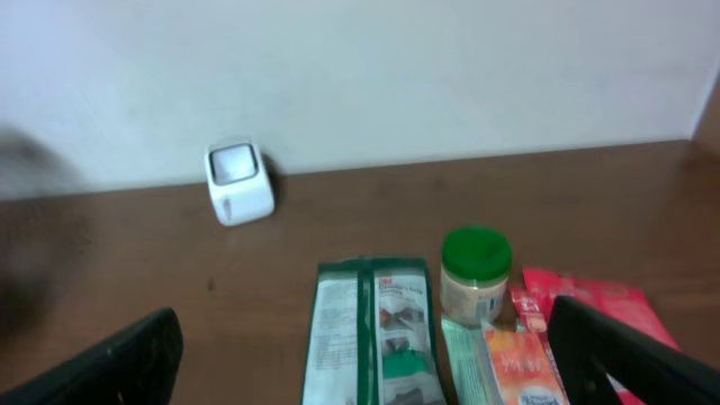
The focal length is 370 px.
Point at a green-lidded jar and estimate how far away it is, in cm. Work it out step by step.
Location: (476, 246)
Edges: (473, 325), (478, 227)
Apparent size = √((478 − 473)² + (325 − 227)²) = 98 px
Actual size ≈ 10.1 cm
Depth = focal length × actual size ÷ apparent size = 370 × 10.1 ÷ 98 = 38.1 cm
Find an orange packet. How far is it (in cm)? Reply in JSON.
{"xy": [529, 387], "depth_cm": 27.9}
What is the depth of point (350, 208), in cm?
58.1
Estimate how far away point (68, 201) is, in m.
0.693
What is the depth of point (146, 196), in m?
0.678
